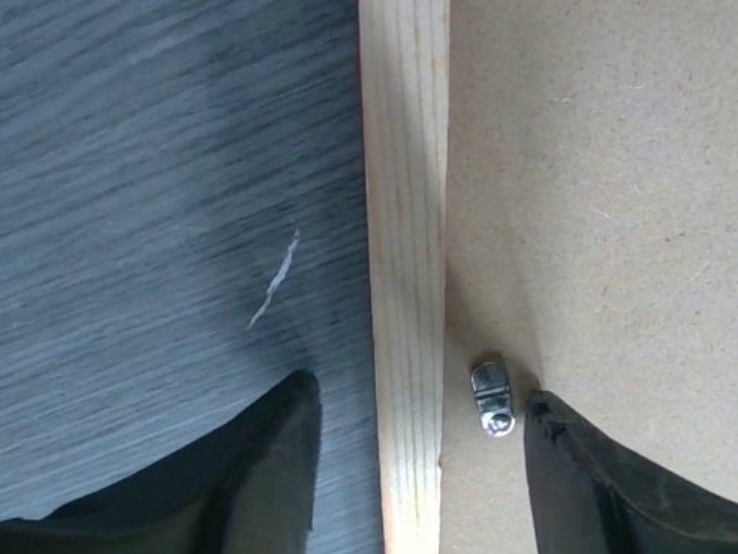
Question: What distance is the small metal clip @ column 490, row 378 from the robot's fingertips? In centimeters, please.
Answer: about 1.7 cm

